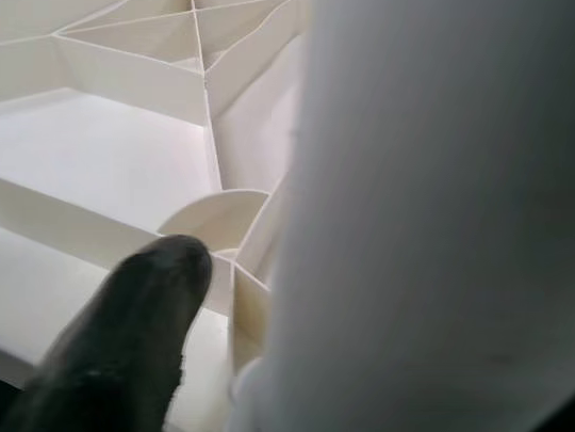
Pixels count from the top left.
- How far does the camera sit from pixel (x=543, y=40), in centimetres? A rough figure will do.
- 8 cm.
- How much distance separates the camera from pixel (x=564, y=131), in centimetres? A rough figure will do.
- 8 cm.
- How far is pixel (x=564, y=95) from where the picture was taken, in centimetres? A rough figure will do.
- 8 cm.
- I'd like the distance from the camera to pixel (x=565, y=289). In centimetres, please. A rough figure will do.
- 8 cm.
